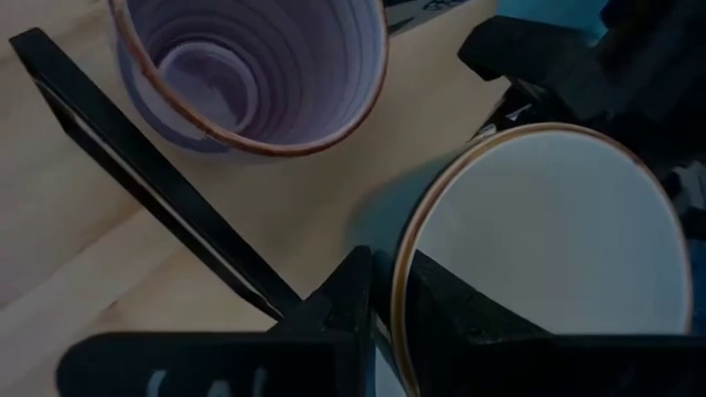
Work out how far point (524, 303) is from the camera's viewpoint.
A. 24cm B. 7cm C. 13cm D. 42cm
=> C
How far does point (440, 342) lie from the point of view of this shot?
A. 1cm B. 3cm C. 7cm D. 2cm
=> C
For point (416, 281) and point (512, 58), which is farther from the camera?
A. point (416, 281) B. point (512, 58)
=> B
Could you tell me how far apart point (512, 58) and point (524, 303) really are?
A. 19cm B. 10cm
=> B
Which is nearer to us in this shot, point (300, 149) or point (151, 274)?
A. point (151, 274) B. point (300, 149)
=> B
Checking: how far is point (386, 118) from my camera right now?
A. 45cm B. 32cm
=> B
